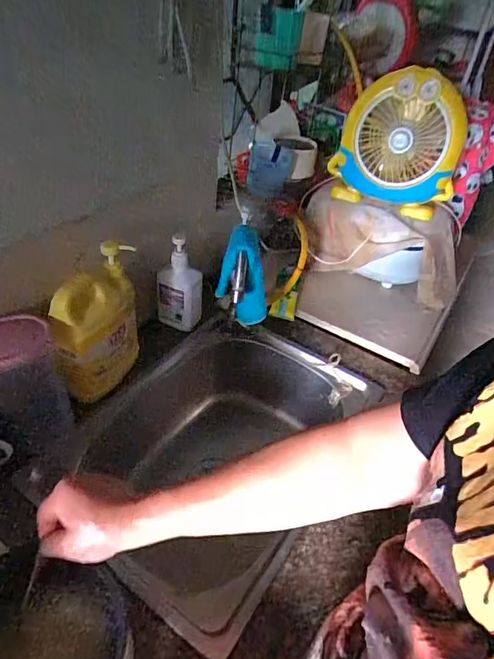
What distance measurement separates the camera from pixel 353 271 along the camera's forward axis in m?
1.044

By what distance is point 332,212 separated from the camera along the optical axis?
101.7 centimetres

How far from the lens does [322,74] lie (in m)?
1.266

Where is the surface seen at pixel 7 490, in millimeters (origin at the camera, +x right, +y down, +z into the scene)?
(-326, 219, 593)

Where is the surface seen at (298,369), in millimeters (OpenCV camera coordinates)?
(106, 82, 903)

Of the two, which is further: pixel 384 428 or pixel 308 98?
pixel 308 98

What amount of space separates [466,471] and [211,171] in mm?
846

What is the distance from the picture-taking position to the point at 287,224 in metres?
1.114

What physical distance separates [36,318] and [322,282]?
66.5 centimetres

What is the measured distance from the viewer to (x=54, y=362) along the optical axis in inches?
25.38

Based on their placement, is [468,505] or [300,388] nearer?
[468,505]

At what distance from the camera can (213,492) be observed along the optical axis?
0.389 m

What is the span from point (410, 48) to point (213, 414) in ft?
4.227

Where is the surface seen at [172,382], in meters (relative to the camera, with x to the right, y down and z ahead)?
(-0.157, 0.112, 0.921)

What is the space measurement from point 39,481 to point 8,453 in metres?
0.060

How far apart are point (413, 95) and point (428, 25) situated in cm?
72.4

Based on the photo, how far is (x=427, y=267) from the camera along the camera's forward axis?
0.992 metres

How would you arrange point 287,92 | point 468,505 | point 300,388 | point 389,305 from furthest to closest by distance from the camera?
point 287,92 → point 389,305 → point 300,388 → point 468,505

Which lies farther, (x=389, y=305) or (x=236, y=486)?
(x=389, y=305)

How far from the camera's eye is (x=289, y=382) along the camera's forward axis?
36.32 inches

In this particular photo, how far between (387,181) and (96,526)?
2.949ft

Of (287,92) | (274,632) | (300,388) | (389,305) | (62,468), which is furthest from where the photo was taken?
(287,92)

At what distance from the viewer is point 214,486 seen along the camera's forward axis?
39.0 cm
